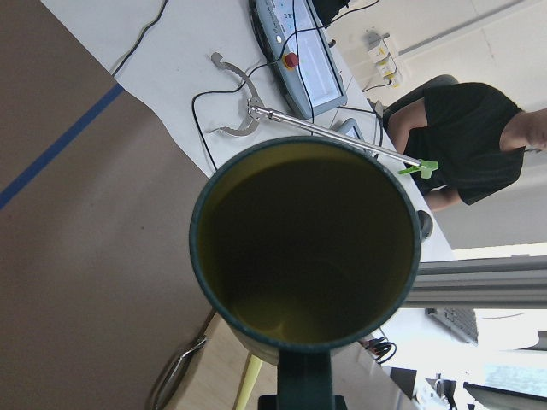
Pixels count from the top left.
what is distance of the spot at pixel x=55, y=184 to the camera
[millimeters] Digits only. 384
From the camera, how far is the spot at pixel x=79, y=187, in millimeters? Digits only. 401
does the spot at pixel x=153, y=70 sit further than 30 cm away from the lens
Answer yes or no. yes
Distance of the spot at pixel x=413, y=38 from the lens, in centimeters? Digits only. 220.5
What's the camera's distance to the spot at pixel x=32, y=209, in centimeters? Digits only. 36.6
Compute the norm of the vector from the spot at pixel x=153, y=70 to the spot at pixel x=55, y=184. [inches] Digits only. 11.9
